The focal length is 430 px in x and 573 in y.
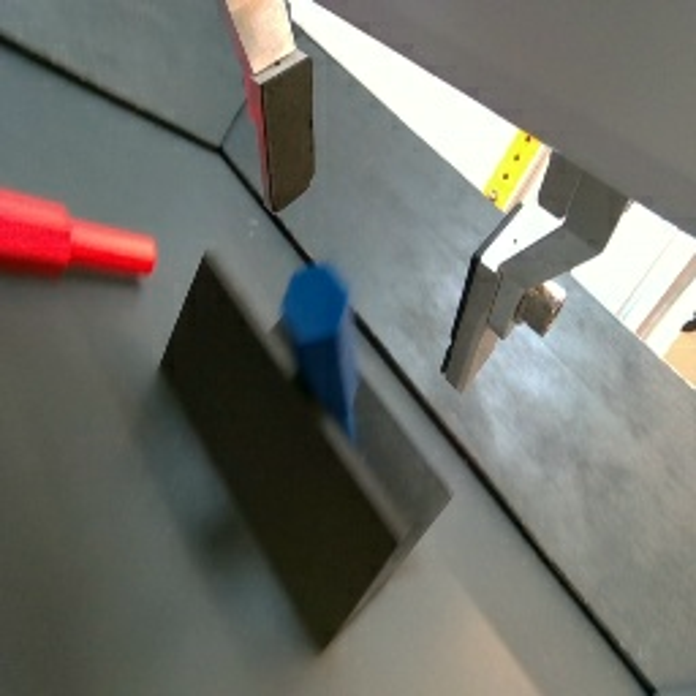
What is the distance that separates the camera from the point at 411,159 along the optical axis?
19.53 inches

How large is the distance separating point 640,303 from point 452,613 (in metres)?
0.381

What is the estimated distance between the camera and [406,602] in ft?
0.656

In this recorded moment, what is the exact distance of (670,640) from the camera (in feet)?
0.993

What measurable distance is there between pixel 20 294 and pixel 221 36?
0.408 m

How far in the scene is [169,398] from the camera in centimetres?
18.9

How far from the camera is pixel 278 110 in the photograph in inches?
5.48

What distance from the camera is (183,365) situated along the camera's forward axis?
190 millimetres

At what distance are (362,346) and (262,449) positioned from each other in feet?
0.758

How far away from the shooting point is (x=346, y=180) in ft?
1.584

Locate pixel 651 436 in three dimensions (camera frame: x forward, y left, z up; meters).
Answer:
(0.363, -0.268, -0.055)

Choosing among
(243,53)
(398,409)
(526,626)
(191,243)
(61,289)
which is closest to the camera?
(243,53)

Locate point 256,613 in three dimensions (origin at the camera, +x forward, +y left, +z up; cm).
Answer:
(14.7, 2.9, -6.8)

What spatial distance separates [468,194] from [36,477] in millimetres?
449

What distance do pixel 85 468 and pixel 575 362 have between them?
1.286 ft

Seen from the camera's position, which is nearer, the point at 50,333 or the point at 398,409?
the point at 50,333

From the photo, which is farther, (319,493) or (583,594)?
(583,594)

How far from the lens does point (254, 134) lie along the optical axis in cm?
50.9

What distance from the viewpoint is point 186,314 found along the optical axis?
18.9cm

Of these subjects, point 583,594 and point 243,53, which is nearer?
point 243,53

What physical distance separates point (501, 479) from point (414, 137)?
1.052ft

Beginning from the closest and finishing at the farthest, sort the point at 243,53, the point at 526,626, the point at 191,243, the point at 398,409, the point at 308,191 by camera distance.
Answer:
the point at 243,53 → the point at 526,626 → the point at 191,243 → the point at 398,409 → the point at 308,191

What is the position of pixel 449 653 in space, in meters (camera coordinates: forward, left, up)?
(0.195, -0.051, -0.105)
